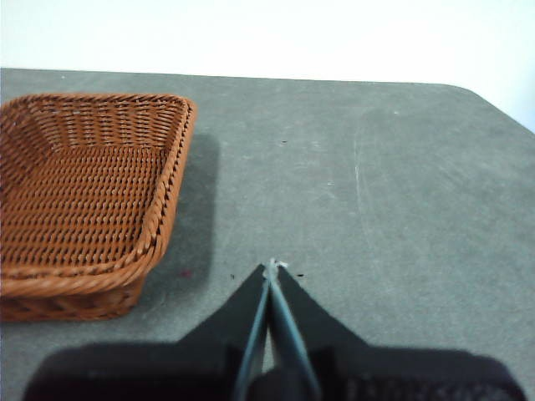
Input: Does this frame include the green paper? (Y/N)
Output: N.
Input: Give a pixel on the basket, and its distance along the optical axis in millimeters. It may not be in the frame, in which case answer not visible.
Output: (88,276), 208 millimetres
